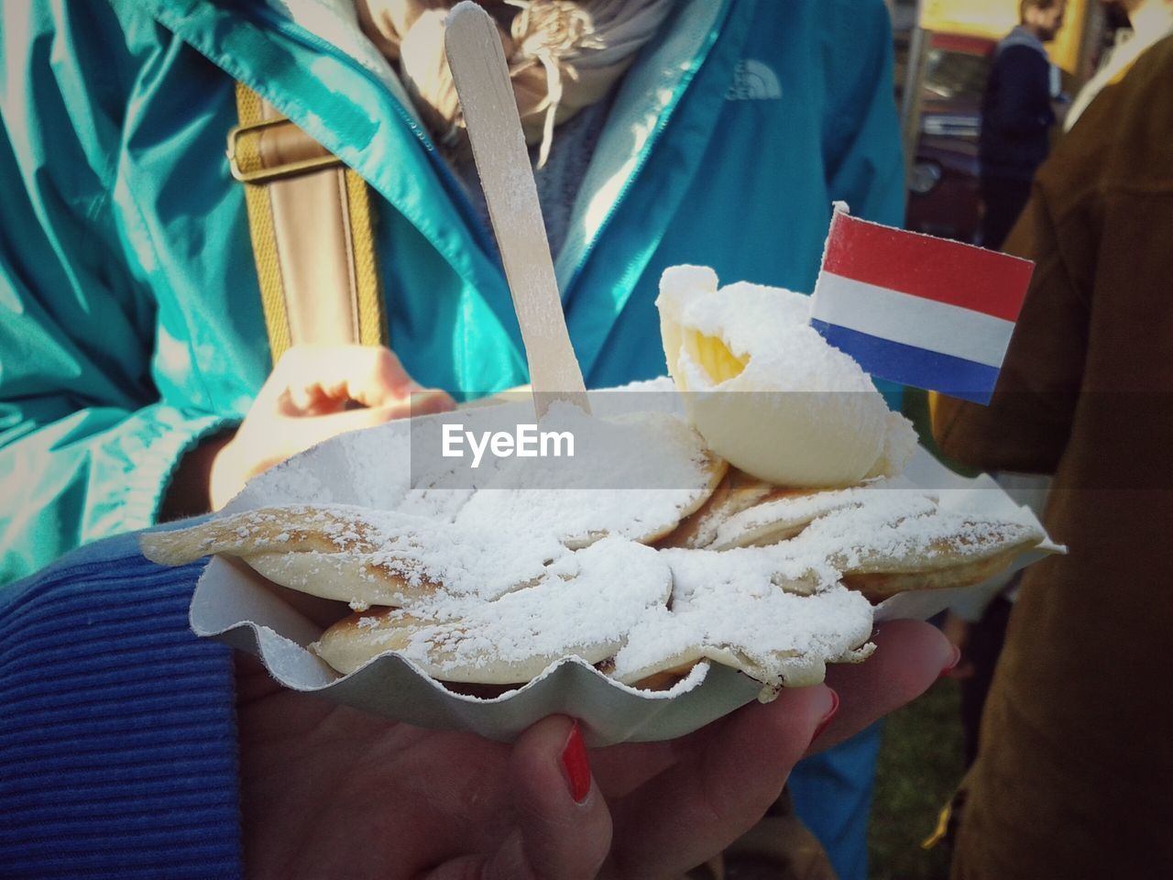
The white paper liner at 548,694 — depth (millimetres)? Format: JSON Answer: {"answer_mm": 193}
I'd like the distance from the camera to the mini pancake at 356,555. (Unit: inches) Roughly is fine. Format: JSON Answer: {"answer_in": 8}
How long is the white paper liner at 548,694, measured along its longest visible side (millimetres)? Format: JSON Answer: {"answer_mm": 166}
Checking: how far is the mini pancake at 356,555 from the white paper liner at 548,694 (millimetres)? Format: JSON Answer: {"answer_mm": 47}
